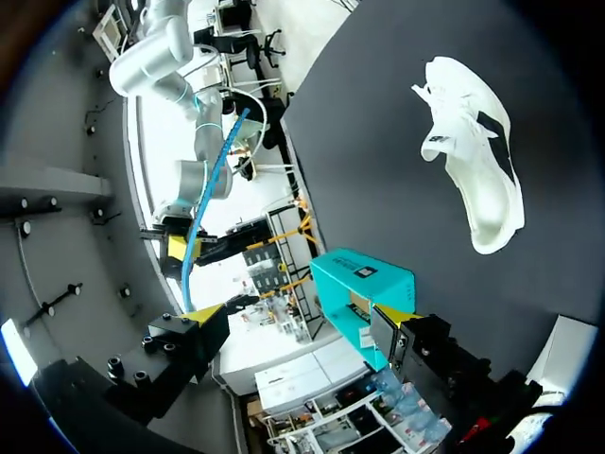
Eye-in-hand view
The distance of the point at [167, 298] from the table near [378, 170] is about 11 ft.
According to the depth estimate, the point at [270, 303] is 11 ft from the camera.
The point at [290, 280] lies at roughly 10 ft from the camera.
